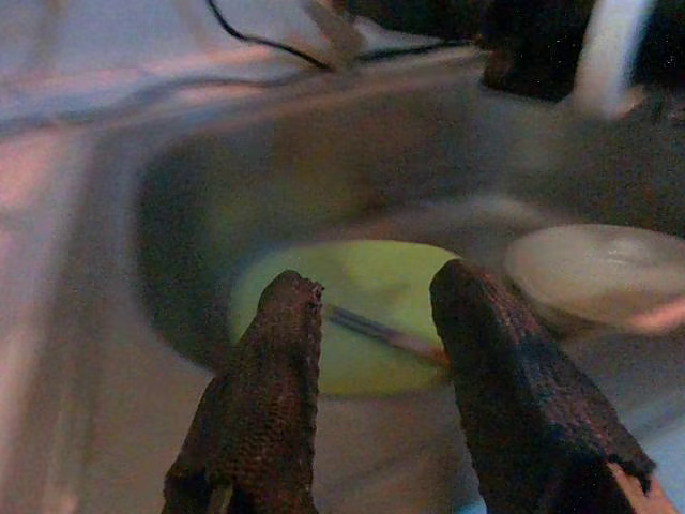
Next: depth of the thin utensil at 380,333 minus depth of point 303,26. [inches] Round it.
About -4 in
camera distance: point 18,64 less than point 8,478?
No
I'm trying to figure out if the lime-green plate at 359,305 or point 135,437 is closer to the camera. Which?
Point 135,437
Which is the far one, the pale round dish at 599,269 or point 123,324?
The pale round dish at 599,269
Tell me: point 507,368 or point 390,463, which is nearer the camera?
Point 507,368
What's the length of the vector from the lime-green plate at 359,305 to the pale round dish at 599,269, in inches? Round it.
About 8 in
